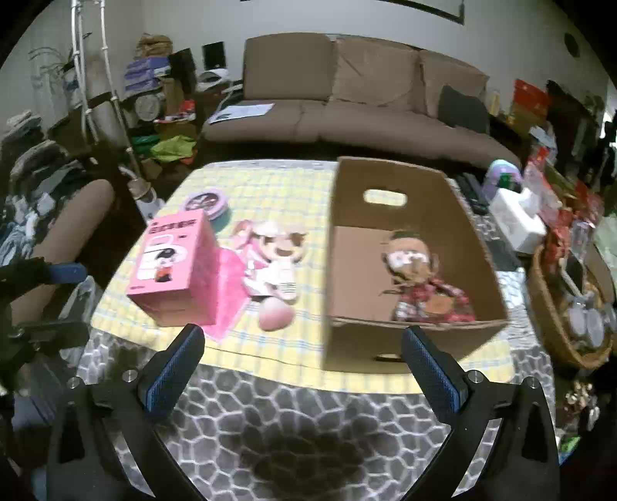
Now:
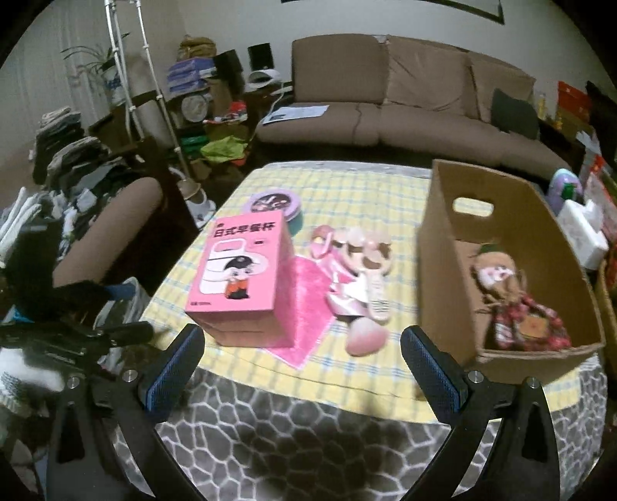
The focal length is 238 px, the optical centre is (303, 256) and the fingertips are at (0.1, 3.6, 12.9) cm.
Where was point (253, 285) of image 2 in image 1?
[174, 270]
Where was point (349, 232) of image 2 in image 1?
[264, 225]
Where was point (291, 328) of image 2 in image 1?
[212, 308]
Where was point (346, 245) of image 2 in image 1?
[262, 236]
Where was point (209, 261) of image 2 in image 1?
[145, 254]
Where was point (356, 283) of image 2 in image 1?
[268, 268]
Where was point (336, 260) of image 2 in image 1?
[253, 250]
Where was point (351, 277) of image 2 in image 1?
[265, 263]
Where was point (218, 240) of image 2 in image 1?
[153, 236]
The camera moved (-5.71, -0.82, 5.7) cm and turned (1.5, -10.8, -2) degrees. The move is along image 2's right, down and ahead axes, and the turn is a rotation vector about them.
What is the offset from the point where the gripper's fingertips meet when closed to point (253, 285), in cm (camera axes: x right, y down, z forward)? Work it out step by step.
Same point in image 1: (174, 270)
Lens distortion: too large to triangulate
Depth by eye ≈ 22.8 cm
Right of the camera = (x - centre x) · depth / focal length = (253 - 303) · 22.8 / 238 = -4.8 cm
Down from the camera = (y - centre y) · depth / focal length = (285 - 256) · 22.8 / 238 = 2.8 cm
Offset = (right, down, depth) - fingertips = (-4.8, 2.8, 22.8) - (0.1, 3.6, 12.9) = (-4.9, -0.8, 9.9) cm
Between the fingers? no
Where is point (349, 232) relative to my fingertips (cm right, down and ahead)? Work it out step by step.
Same point in image 1: (264, 225)
Lens distortion: small
Without the rotation = (264, 225) rotated by (-1.5, 10.8, 2) degrees = (310, 231)
Parallax in x = 310 - 349 = -39 px
Pixels from centre = 310 - 303 = 7 px
Depth = (focal length · move right - pixels from centre · move ahead) / parallax = (238 · (-5.71) - 7 · 5.7) / (-39) = (-1358.98 - 39.9) / (-39) = -1398.88 / (-39) = 35.9 cm
Right of the camera ≈ 7.2 cm
Down from the camera ≈ -3.6 cm
Offset = (right, down, depth) - fingertips = (7.2, -3.6, 35.9) - (0.1, 3.6, 12.9) = (7.1, -7.2, 23.0) cm
Between the fingers? no
